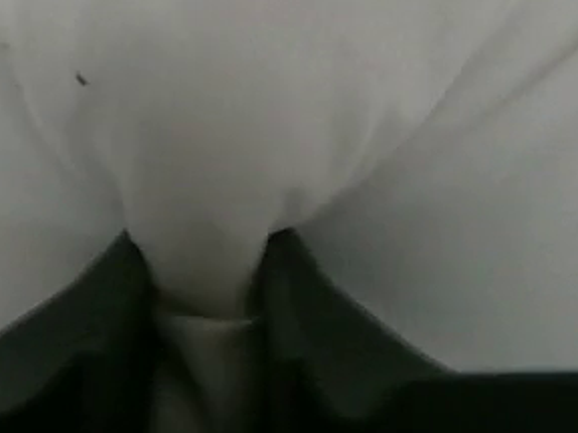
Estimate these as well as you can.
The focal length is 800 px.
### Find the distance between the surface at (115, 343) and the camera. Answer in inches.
3.6 inches

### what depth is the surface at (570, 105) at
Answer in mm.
162 millimetres

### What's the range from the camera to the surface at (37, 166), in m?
0.140 metres

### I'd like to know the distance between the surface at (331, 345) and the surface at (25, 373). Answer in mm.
32 millimetres

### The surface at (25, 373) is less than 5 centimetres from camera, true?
Nope

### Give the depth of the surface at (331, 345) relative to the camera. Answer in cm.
8.7 centimetres

